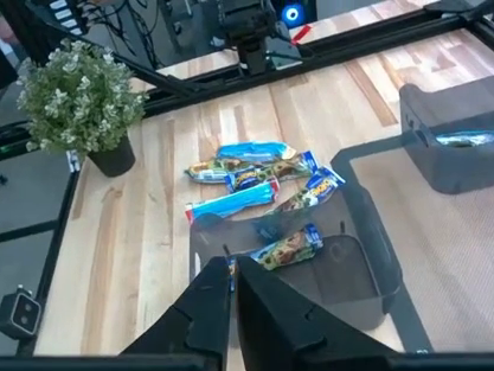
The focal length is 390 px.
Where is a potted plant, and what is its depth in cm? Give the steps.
Position in the image: (78, 101)
Edge pixels: (19, 82), (134, 122)
Span in pixels = sqrt((134 - 19)^2 + (122 - 82)^2) = 122 px
Actual span ≈ 17.3 cm
Distance = focal length * actual span / span in pixels = 390 * 17.3 / 122 = 55.3 cm
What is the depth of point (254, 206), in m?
0.53
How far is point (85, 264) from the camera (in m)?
0.56
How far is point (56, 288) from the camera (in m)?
0.55
